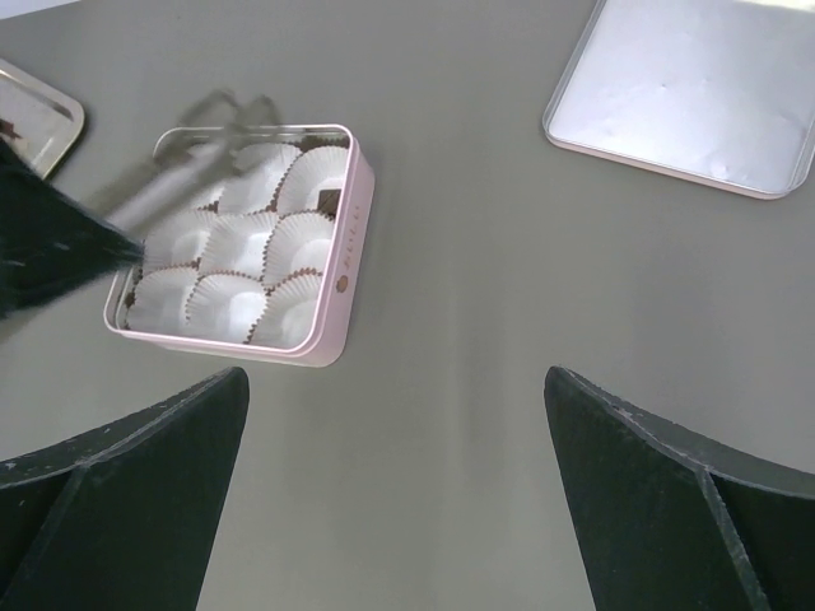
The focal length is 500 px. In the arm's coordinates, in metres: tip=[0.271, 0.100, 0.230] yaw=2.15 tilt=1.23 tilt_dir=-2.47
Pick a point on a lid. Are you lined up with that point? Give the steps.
Lid: at (694, 89)
Going straight down, the gripper lands at: (475, 442)
Gap right in the image ≈ 0.181 m
Gap up in the image ≈ 0.255 m
Image right, in the arm's axes = (cos(yaw), sin(yaw)) = (cos(2.15), sin(2.15)) = (-0.547, 0.837)
Image up, in the arm's axes = (-sin(yaw), cos(yaw)) = (-0.837, -0.547)
Move = gap right × image right + gap up × image up = 0.181 × (-0.547, 0.837) + 0.255 × (-0.837, -0.547) = (-0.312, 0.012) m
Goal = tip + move = (0.271, 0.100) + (-0.312, 0.012) = (-0.041, 0.112) m
Length of the move = √((-0.312)² + 0.012²) = 0.312 m
Lined up (within 0.02 m)? 0.312 ≥ 0.02, so no
